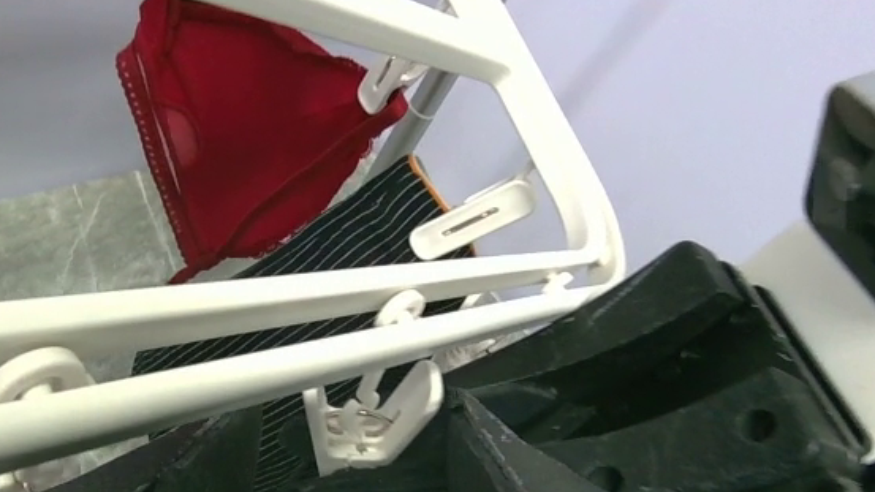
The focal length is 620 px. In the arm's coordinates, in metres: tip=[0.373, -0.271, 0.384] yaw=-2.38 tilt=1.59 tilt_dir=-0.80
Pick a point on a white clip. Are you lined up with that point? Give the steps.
White clip: at (375, 418)
Spot straight below the gripper: (351, 398)
Gap right in the image ≈ 0.010 m
Gap up in the image ≈ 0.000 m
Image right, in the arm's axes = (cos(yaw), sin(yaw)) = (cos(-2.38), sin(-2.38)) = (-0.724, -0.690)
Image up, in the arm's axes = (-sin(yaw), cos(yaw)) = (0.690, -0.724)
Move = gap right · image right + gap up · image up = 0.010 · (-0.724, -0.690) + 0.000 · (0.690, -0.724) = (-0.007, -0.007) m
Target = tip + move = (0.373, -0.271) + (-0.007, -0.007) = (0.366, -0.278) m
Distance to move = √((-0.007)² + (-0.007)²) = 0.010 m
Lined up (within 0.02 m)? 0.010 < 0.02, so yes
